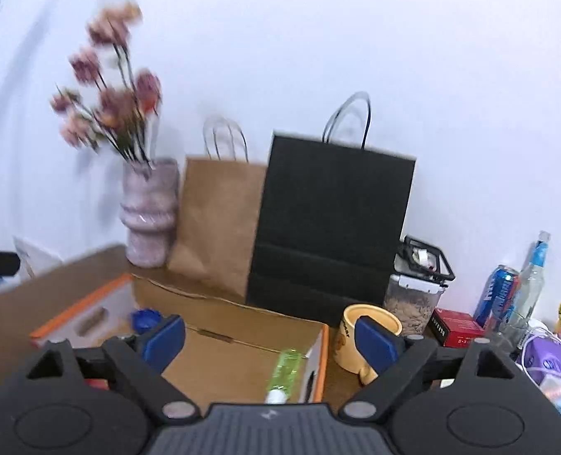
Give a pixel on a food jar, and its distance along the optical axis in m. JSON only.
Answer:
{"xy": [415, 300], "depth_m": 0.505}

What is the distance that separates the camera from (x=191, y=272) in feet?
2.12

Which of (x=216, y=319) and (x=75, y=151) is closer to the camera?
(x=216, y=319)

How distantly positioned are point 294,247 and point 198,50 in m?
0.51

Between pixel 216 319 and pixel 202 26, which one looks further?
pixel 202 26

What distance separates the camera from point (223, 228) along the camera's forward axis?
61.5 cm

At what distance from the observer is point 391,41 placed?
514mm

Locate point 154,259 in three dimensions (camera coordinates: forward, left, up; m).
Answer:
(0.663, 0.289, -0.072)

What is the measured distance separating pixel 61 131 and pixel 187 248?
39.5 cm

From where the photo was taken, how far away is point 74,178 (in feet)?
2.68

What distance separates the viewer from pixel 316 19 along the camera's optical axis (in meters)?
0.54

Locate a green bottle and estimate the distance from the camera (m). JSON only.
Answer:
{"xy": [286, 373], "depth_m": 0.364}

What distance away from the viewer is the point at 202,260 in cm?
63.8

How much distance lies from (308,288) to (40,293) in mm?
523

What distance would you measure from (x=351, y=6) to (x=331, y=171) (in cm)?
38.3

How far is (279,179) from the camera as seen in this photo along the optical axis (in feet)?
1.75

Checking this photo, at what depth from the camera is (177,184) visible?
68.4cm

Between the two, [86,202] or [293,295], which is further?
[86,202]

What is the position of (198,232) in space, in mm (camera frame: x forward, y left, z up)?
(644, 175, -9)
